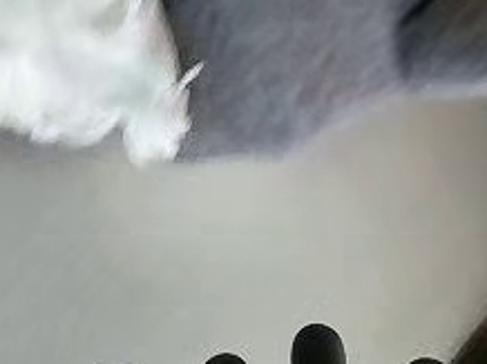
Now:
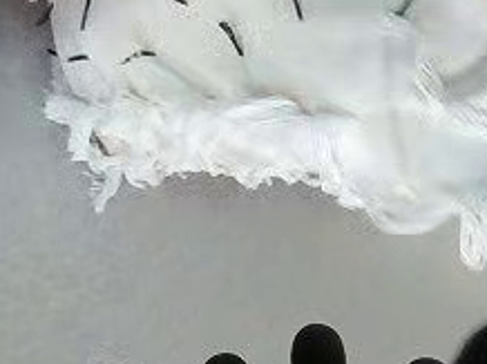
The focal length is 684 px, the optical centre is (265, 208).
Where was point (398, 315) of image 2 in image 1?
[123, 263]
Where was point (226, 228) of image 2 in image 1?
out of view
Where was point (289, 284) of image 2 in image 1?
[14, 247]
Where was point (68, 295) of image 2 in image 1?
out of view
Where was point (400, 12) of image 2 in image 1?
out of view
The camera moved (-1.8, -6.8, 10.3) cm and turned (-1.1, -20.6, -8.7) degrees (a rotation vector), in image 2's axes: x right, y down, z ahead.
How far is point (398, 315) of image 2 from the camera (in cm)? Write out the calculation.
Same point in image 1: (123, 263)
Lens distortion: small
With the camera's turn undone = (123, 263) rotated by (1.1, 20.6, 8.7) degrees = (365, 246)
Parallax in y = 246 - 315 = -69 px
Pixels from centre = 246 - 208 = 38 px
Depth = (focal length * move down - pixels from centre * move ahead) / parallax = (684 * (-6.8) - 38 * 10.3) / (-69) = (-4651.2 - 391.4) / (-69) = -5042.6 / (-69) = 73.1 cm
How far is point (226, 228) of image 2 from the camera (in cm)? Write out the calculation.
Same point in image 1: out of view, so can't triangulate
Depth by eye ≈ 63.8 cm
